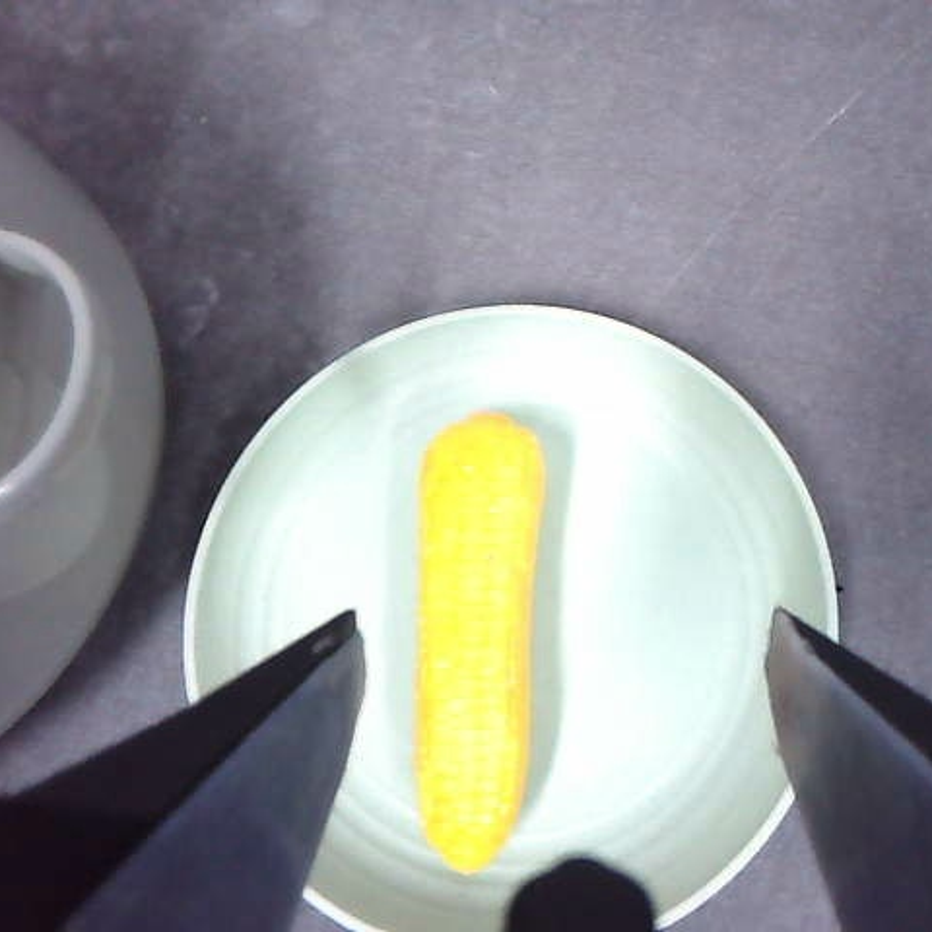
Q1. Does the hand's line of travel pass the corn at a distance of 4 cm or less?
A1. No

Q2. How far apart are the jaw tips and the plate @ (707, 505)? I need it in centimeters.
A2. My estimate: 17.0 cm.

Q3. If I want the fingers aimed exactly at the handle, how do I shift them without going forward? I need it in centimeters.
A3. Move 12.7 cm to the left and 1.6 cm up.

Q4. how far till the fingertips are even with the handle
I need it in centimeters.
A4. That'd be 7.8 cm.

